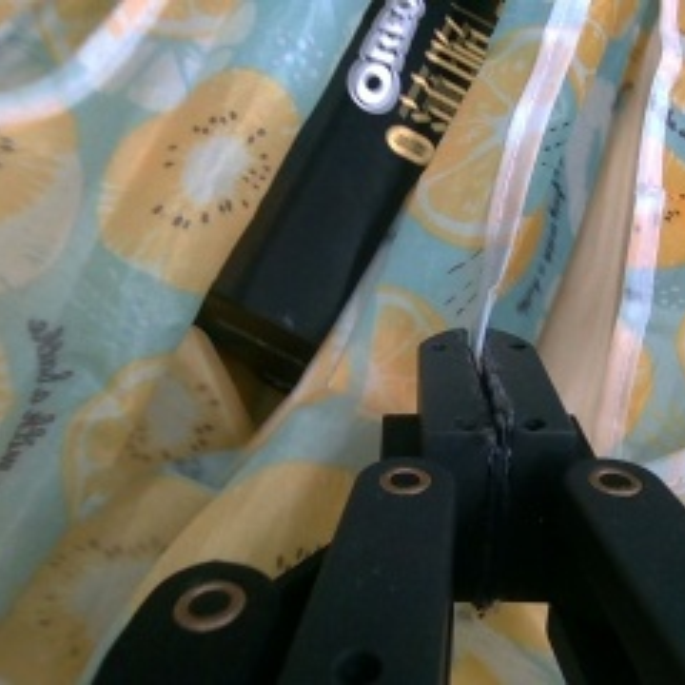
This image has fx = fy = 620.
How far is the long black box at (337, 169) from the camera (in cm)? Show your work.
True size ≈ 2.9 cm
Endpoints: (296, 146), (400, 205)
Size in the image = √((400 − 296)² + (205 − 146)²) = 120 px
Depth = focal length × true size ÷ size in the image = 620 × 2.9 ÷ 120 = 15.0 cm
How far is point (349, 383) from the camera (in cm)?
12.5
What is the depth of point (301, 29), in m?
0.157
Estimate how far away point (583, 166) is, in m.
0.174
